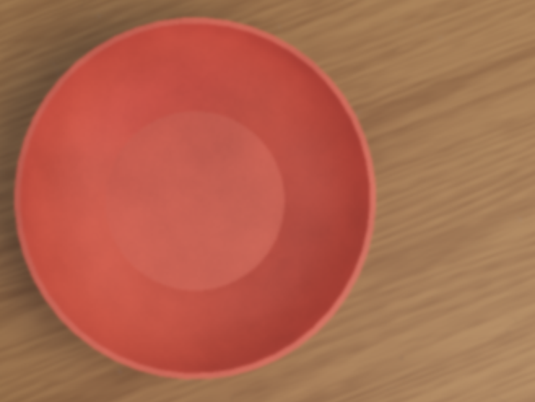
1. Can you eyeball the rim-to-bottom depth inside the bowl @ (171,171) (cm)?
3.0
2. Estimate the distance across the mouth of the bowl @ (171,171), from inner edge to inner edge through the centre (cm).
11.5
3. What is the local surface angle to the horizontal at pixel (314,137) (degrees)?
45
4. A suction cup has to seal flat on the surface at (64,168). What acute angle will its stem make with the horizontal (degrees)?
45
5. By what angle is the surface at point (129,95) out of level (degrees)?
42
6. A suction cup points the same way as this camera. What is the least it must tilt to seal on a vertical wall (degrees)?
85
